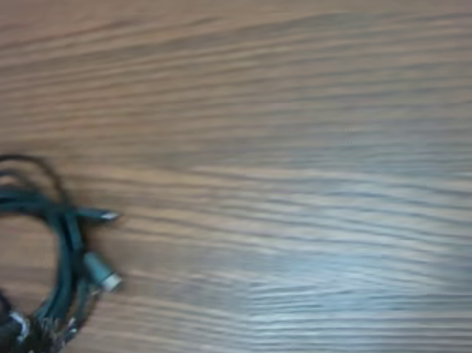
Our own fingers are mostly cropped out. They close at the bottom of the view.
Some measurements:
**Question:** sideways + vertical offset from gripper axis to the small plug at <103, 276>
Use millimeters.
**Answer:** 115 mm left / 105 mm down

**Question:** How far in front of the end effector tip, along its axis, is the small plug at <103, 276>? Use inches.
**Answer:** Around 6.3 in

